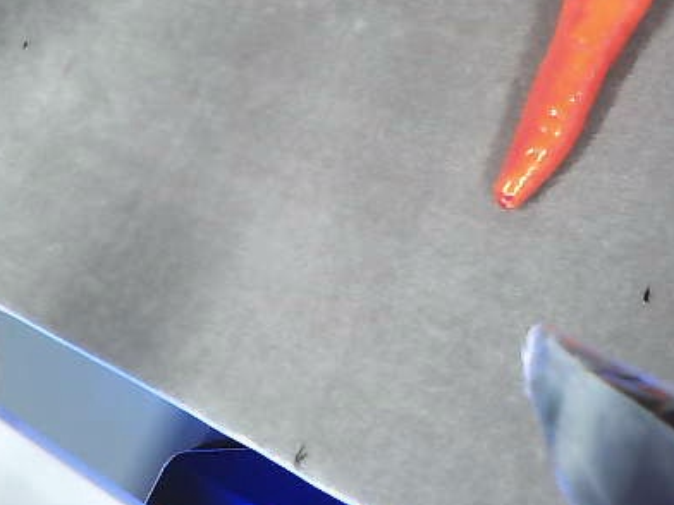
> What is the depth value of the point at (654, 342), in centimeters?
approx. 32.8 centimeters
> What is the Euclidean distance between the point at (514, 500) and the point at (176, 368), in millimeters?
approx. 167 millimeters
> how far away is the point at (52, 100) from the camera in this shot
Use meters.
approx. 0.458 meters
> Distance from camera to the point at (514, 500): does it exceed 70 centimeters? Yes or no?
no
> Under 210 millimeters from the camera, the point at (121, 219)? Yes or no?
no
